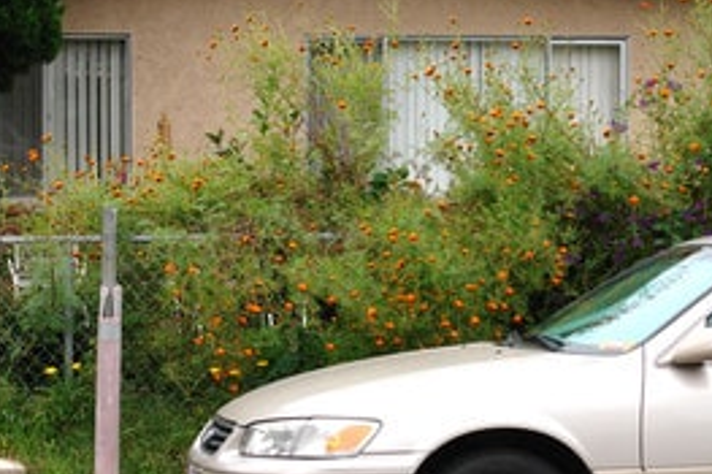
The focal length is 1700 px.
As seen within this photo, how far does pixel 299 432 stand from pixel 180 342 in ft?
7.77

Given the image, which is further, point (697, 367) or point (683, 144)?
point (683, 144)

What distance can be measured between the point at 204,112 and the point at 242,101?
316 millimetres

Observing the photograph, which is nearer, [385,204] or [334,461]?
[334,461]

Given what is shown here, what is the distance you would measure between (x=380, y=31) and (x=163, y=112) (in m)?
1.86

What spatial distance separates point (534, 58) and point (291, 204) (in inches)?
216

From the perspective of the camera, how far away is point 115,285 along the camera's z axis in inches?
319

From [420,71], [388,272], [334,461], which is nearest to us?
[334,461]

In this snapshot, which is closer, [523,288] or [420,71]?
[523,288]

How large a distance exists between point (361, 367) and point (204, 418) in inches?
72.3

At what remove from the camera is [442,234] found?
843 cm

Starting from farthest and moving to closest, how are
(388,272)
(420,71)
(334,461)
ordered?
(420,71)
(388,272)
(334,461)

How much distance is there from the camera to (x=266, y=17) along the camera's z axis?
43.8ft

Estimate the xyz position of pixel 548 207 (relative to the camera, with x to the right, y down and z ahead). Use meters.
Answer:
(1.00, -0.16, 8.94)

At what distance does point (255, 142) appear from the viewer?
9106 millimetres

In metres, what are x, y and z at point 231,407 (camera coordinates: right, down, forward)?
(-0.51, 0.70, 6.97)

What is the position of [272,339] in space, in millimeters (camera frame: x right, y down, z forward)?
(-419, 511, 8482)

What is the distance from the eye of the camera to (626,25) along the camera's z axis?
1404 centimetres

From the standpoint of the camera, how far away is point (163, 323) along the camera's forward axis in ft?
28.5

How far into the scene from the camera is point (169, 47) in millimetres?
13435

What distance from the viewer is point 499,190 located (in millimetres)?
8764

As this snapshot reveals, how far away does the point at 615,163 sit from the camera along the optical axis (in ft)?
29.6

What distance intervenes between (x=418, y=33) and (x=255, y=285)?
5.62m
